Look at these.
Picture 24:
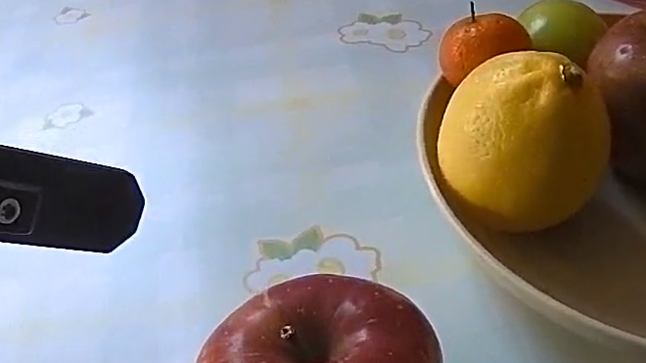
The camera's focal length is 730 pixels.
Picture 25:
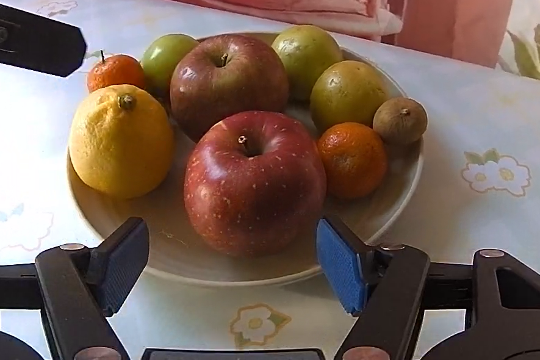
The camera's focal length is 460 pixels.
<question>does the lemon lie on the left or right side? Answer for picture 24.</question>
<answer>right</answer>
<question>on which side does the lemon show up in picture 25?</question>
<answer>left</answer>
